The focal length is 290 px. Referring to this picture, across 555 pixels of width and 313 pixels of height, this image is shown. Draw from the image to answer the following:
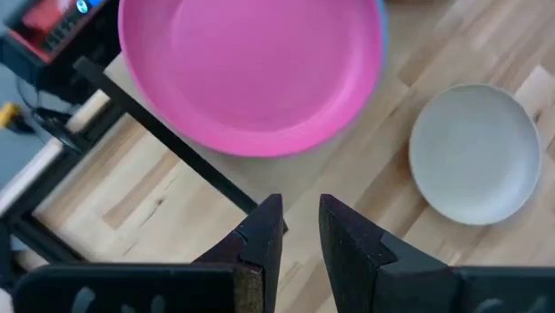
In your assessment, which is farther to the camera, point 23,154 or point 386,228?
point 23,154

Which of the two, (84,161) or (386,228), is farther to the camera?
(386,228)

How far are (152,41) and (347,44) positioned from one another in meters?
0.15

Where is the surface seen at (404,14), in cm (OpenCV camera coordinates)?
(19.1, -21.3, 43.1)

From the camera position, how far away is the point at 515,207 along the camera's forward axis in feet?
1.33

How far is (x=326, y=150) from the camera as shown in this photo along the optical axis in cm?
41.1

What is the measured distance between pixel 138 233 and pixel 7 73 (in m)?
1.23

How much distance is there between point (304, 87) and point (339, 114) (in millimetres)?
36

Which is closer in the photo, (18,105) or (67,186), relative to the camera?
(67,186)

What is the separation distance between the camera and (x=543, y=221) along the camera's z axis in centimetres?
44.1

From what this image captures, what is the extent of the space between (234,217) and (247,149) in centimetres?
20.5

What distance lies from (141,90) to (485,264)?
511 millimetres

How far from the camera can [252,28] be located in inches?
9.06

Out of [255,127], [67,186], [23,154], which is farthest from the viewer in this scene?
[23,154]

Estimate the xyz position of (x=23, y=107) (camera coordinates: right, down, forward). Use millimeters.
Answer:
(-992, -190, 1120)

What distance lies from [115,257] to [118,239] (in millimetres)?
23

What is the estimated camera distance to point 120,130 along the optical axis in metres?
0.38

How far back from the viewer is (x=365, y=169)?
0.41 m

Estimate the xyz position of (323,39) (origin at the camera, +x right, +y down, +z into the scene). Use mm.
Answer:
(38, -95, 236)

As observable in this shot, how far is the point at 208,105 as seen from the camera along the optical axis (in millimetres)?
222

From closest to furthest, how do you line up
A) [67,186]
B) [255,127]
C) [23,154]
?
[255,127], [67,186], [23,154]

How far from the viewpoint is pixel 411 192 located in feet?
1.38

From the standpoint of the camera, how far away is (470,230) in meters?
0.43
